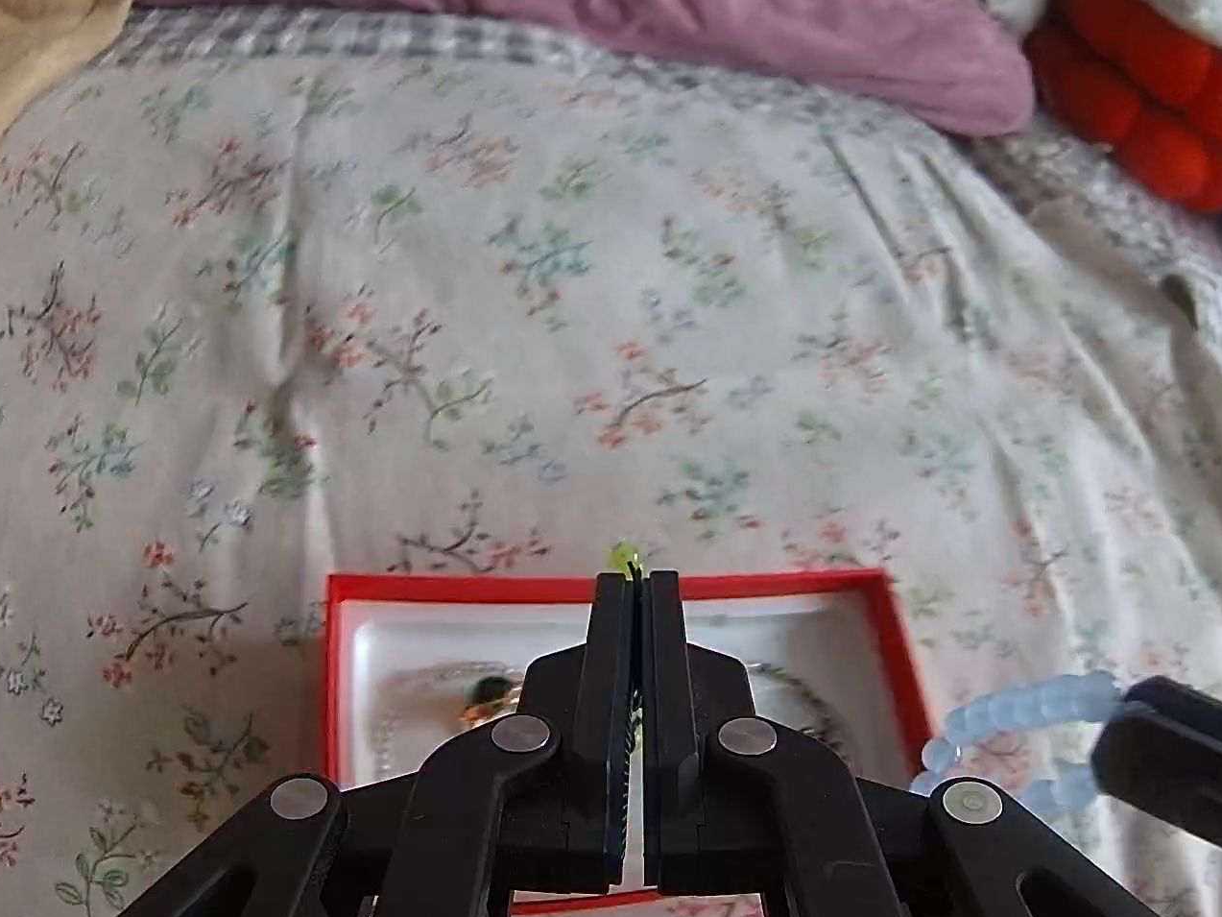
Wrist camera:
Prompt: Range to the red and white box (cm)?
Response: 19

